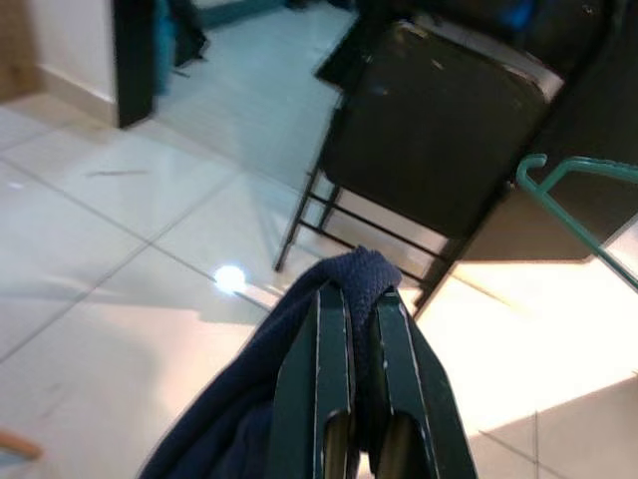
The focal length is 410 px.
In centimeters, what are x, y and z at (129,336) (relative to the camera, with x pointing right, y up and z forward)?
(-42.1, -21.6, 87.0)

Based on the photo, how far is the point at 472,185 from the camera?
35.10 inches

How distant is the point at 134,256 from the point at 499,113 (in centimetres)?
92.4

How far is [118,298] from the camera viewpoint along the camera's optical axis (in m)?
0.924

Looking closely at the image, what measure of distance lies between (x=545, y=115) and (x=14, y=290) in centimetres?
118.8

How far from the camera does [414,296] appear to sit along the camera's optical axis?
1158mm

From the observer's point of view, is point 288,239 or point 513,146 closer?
point 513,146

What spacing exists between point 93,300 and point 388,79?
2.699ft

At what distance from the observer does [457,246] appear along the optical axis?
0.984 m

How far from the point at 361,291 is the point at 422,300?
1.045m

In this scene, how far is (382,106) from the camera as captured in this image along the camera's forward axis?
88.5cm

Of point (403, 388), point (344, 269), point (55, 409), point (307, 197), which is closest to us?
point (403, 388)

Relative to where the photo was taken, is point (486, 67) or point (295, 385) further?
point (486, 67)

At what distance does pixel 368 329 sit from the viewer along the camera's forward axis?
8.5 cm

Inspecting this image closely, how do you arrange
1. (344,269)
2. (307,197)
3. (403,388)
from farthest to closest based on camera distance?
(307,197) → (344,269) → (403,388)

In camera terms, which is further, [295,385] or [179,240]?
[179,240]

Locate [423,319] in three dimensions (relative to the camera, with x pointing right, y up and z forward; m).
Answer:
(0.291, -0.236, 1.156)

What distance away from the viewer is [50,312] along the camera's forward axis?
855 mm

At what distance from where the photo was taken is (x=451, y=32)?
32.90 inches

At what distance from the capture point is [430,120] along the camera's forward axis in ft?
2.860

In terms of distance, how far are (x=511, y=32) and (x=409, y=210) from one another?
41.8cm

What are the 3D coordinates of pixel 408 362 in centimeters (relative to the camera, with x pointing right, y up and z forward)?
(1.6, -2.4, 7.5)

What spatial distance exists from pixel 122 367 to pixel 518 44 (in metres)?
1.046
